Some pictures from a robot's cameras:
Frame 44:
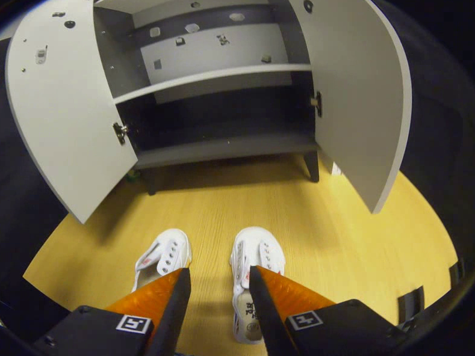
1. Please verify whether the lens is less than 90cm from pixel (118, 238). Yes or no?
Yes
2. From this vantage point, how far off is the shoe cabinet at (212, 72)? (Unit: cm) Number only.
33.8
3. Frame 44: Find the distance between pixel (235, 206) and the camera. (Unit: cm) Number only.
45.7
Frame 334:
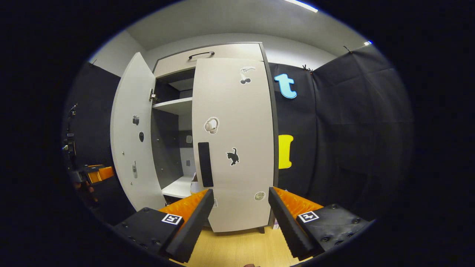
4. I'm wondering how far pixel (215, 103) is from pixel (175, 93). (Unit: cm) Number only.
44.2
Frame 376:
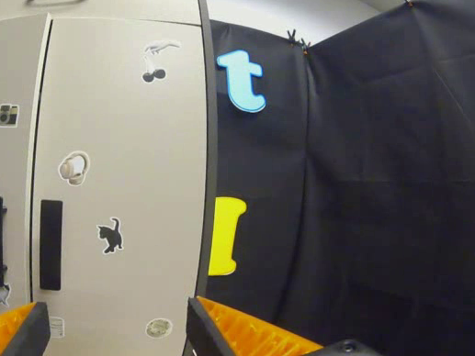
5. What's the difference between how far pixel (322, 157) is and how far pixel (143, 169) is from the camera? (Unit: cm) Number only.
81.4
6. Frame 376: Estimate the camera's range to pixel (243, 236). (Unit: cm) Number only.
110.8
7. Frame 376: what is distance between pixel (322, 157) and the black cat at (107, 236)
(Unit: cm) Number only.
101.9
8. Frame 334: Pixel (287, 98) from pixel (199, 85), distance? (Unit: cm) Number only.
86.5
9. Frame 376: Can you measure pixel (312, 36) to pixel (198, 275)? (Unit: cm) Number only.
149.9
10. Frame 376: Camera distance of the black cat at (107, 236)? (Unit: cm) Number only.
37.2
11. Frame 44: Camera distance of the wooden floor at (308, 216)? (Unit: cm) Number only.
39.5
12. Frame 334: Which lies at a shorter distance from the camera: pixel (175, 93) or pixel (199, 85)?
pixel (199, 85)
